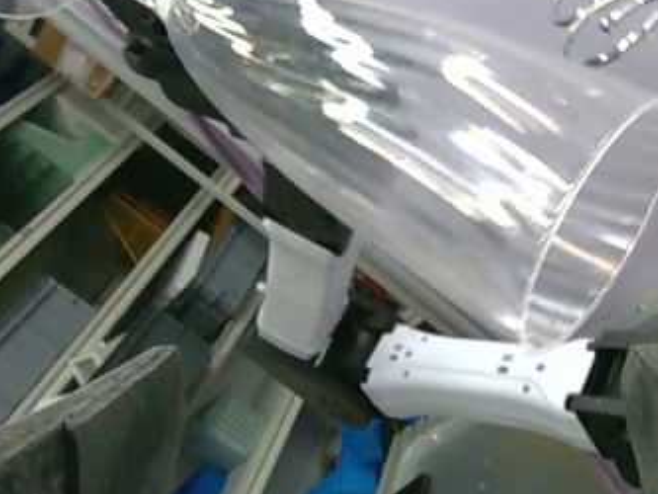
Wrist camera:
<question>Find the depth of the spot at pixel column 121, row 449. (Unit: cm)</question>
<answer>I'd estimate 12.0 cm.</answer>
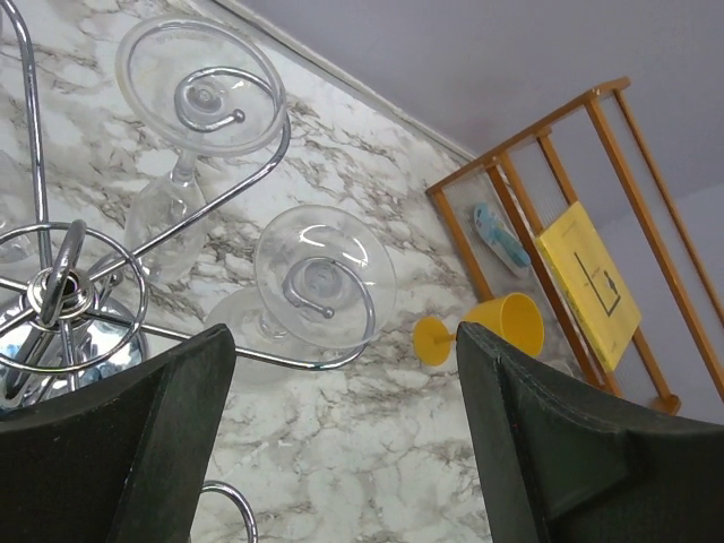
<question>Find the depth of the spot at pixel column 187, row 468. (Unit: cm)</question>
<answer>I'd estimate 10.9 cm.</answer>
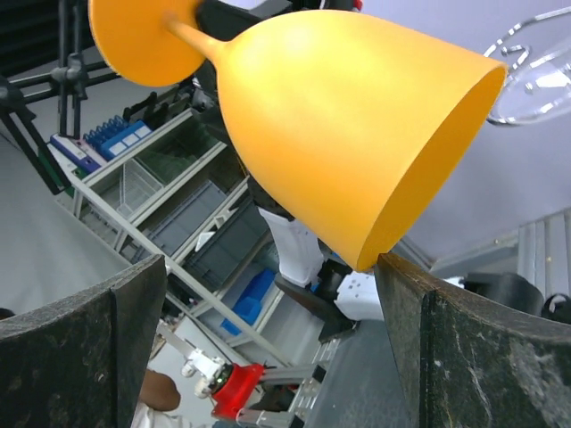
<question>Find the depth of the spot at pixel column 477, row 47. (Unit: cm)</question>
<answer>I'd estimate 47.6 cm.</answer>
